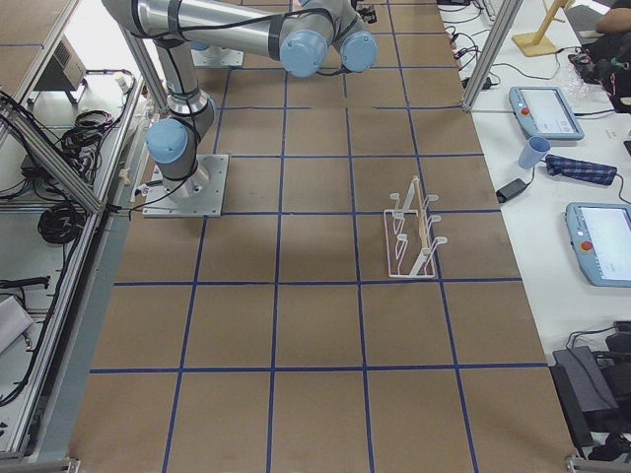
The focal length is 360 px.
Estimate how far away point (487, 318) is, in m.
1.00
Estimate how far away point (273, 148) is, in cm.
131.7
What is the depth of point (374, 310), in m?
1.02
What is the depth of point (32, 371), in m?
1.56
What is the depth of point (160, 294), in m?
1.05
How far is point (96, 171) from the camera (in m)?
2.08
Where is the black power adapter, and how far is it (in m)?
(514, 187), 1.291 m
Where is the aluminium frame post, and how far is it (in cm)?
(507, 19), 110.3 cm
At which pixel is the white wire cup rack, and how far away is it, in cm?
(411, 245), 111.3 cm
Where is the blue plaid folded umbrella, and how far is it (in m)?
(555, 165), 1.331 m
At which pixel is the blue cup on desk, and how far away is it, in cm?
(536, 147), 130.3 cm
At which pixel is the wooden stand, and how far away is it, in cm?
(530, 43), 171.4 cm
